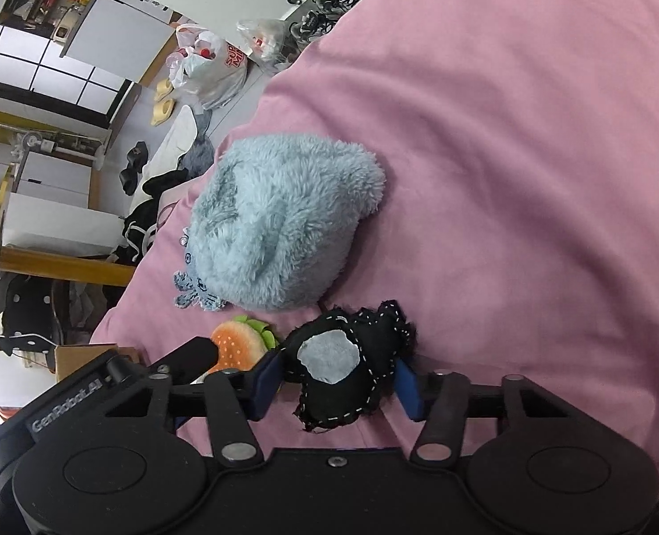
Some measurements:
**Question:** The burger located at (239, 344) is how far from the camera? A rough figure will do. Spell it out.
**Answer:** Eighteen centimetres

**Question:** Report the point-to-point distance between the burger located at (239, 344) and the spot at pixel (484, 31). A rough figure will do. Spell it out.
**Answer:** Twenty-two centimetres

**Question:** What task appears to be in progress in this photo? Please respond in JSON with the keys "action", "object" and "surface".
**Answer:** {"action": "grasping", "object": "black fabric item with white stitching", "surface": "pink cloth"}

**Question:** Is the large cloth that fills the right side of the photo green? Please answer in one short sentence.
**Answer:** No, the cloth is pink.

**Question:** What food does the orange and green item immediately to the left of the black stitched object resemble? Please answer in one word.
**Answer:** Burger

